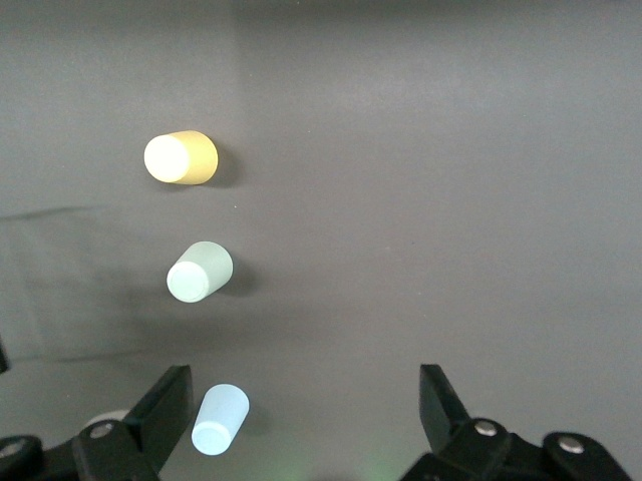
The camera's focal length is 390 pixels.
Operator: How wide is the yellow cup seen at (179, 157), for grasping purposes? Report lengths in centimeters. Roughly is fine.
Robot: Approximately 7 cm.
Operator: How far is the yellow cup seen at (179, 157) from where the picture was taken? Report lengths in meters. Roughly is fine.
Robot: I'd say 0.47 m.
